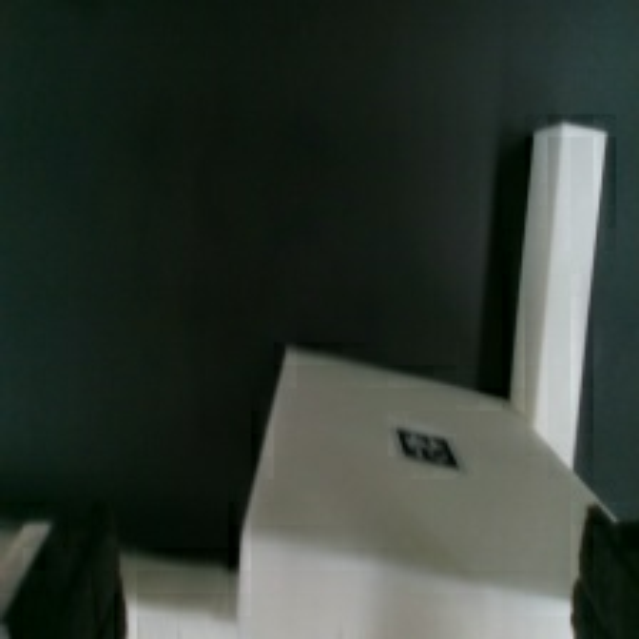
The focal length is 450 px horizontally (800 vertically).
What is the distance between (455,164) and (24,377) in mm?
243

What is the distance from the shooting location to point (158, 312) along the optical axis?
24.5 centimetres

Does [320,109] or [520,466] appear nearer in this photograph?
[520,466]

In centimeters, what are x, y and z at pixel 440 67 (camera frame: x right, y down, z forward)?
(6.1, -7.2, 23.5)

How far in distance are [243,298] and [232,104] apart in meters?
0.06

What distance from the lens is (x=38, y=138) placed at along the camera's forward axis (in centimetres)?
23.8

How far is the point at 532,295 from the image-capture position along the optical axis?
0.741 feet

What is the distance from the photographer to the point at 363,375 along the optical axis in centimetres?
23.8

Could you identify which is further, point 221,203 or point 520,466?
point 221,203

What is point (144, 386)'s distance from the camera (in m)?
0.25

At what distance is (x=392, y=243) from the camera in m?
0.24

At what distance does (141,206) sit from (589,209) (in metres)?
0.22

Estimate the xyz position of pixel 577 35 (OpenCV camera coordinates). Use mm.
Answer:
(131, -81, 233)

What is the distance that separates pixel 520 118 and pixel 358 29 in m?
0.09

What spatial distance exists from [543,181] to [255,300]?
151 millimetres

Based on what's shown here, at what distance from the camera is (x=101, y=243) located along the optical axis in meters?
0.24

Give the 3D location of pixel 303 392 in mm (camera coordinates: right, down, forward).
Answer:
(-9, 20, 203)

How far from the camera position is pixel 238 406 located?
0.25 metres

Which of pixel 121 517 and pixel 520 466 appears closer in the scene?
pixel 520 466

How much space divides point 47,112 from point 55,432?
9.7cm

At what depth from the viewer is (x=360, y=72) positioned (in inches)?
9.27
